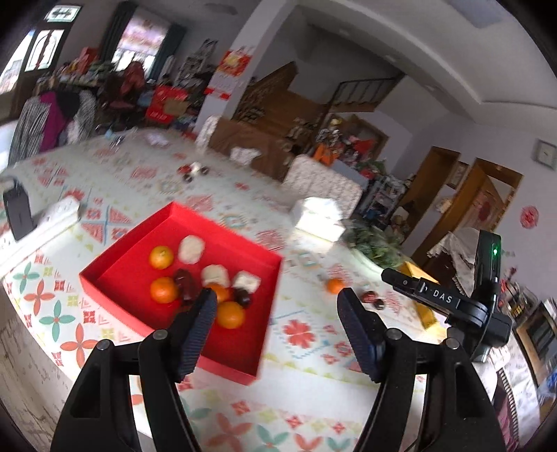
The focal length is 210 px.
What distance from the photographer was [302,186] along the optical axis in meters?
1.08

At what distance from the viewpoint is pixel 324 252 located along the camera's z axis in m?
0.55

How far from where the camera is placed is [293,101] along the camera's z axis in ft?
12.48

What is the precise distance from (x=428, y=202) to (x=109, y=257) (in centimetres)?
394.0

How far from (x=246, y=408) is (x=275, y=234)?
1.281 feet

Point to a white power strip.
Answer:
(59,212)

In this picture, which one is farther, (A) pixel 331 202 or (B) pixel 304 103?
(B) pixel 304 103

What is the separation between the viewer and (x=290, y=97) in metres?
3.82

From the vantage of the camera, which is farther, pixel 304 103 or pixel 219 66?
pixel 304 103

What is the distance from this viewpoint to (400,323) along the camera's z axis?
441 mm

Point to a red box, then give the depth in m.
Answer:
(244, 240), 0.381 m

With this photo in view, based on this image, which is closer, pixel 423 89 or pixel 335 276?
pixel 335 276

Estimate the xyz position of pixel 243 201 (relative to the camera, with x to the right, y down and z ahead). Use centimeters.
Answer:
(-9.4, -8.9, 57.6)

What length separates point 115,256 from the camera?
233mm

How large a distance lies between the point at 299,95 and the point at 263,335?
502.5 centimetres

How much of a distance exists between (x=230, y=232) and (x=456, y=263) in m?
1.95

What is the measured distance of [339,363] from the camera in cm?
28.1

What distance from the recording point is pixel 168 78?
464.2 cm

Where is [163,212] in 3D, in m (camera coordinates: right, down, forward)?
(-0.204, -0.039, 0.344)
